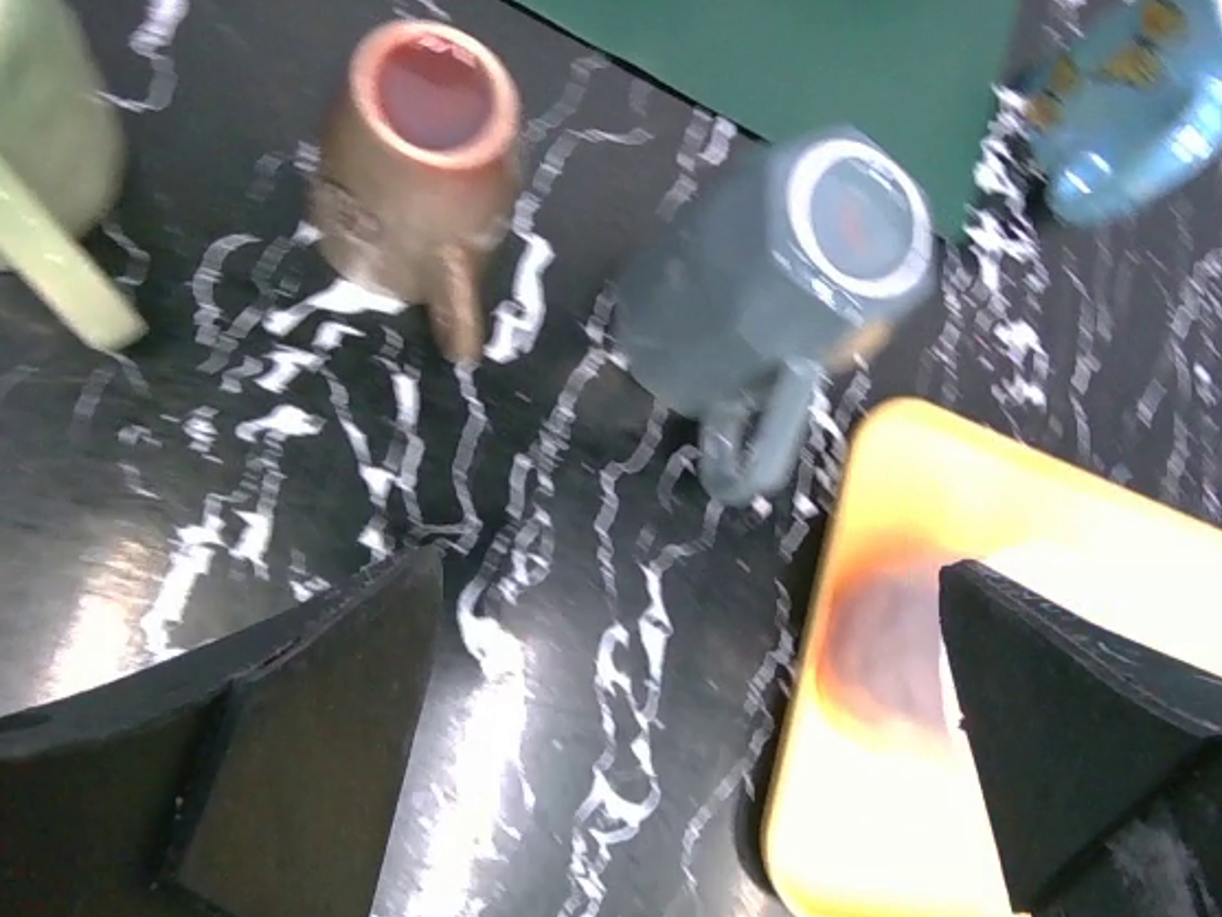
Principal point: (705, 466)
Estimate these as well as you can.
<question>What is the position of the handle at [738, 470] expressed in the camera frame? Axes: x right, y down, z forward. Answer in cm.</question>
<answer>1.2, 0.1, 30.3</answer>
